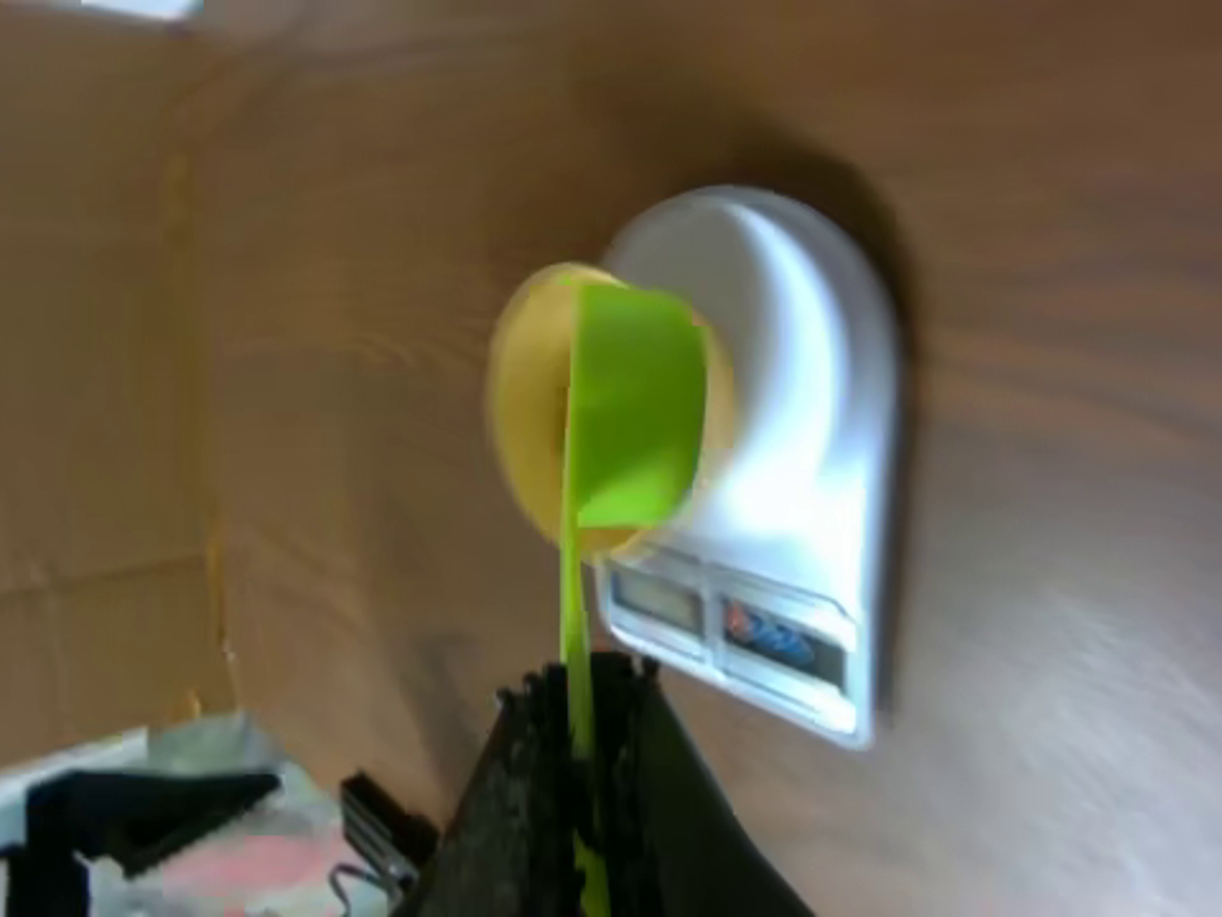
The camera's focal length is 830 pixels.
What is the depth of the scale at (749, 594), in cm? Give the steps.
True span: about 22.0 cm
Edges: (742, 696), (754, 189)
Apparent span = sqrt((754 - 742)^2 + (696 - 189)^2) = 507 px
Depth = focal length * true span / apparent span = 830 * 22.0 / 507 = 36.0 cm
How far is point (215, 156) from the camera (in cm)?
83.3
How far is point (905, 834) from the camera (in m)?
0.34
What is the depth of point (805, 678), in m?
0.35
